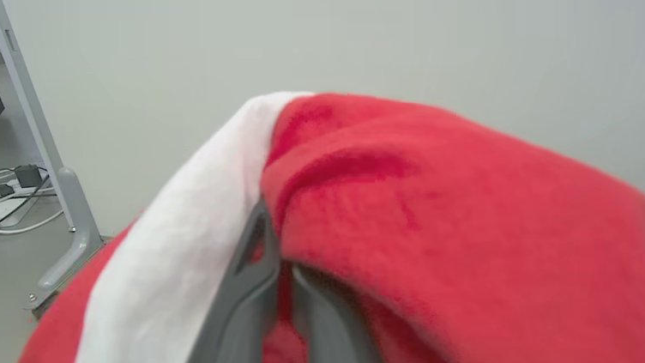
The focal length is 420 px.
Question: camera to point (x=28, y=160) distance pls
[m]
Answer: 1.341

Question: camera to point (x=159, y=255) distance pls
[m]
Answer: 0.083

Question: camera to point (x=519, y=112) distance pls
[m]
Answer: 0.547

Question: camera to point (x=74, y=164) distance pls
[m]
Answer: 0.762

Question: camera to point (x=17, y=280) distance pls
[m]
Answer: 0.852

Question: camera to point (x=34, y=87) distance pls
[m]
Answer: 0.688

